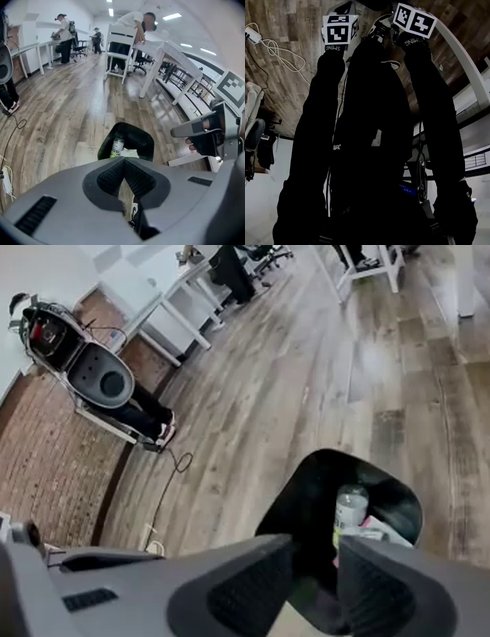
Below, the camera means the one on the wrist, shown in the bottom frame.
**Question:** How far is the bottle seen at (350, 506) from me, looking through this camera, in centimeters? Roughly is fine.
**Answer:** 35 cm or so.

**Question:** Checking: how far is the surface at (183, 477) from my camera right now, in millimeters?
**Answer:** 1209 mm.

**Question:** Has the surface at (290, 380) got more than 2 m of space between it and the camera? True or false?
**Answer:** False

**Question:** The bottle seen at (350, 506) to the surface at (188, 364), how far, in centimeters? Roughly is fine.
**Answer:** Roughly 257 cm in a straight line.

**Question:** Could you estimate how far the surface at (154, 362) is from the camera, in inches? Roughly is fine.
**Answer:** Depth: 102 in.

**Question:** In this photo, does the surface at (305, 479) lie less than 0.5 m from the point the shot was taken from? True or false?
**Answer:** True

